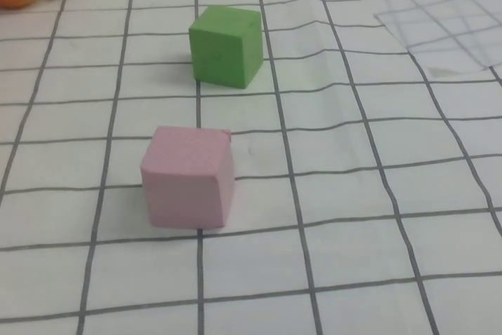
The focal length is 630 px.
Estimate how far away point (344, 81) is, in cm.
39.9
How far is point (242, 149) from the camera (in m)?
0.349
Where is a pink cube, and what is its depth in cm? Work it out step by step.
Position in the image: (186, 163)
Edges: (185, 227), (189, 128)
Size in the image = sqrt((189 - 185)^2 + (227 - 128)^2) = 99 px
Actual size: about 4.7 cm
Depth = focal length * actual size / size in the image = 630 * 4.7 / 99 = 29.9 cm
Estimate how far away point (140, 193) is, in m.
0.321
